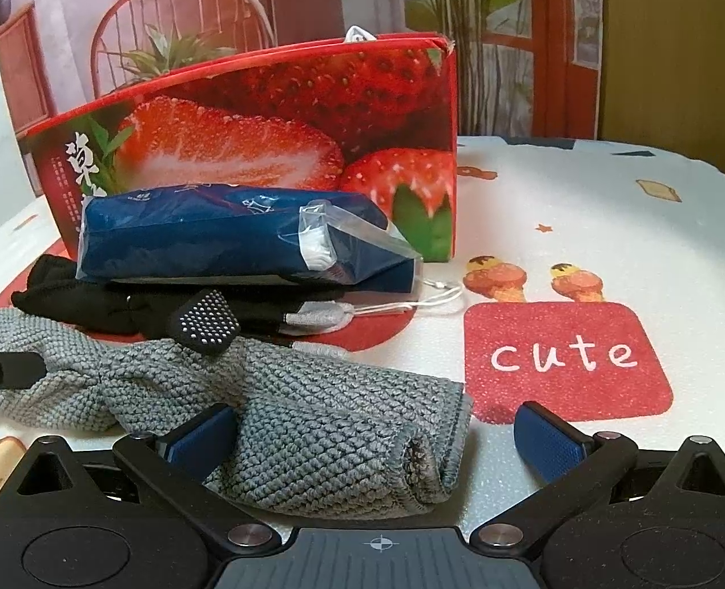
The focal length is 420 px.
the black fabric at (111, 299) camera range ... 19.0 centimetres
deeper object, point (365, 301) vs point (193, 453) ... point (365, 301)
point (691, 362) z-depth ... 16.1 centimetres
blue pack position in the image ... (236, 236)
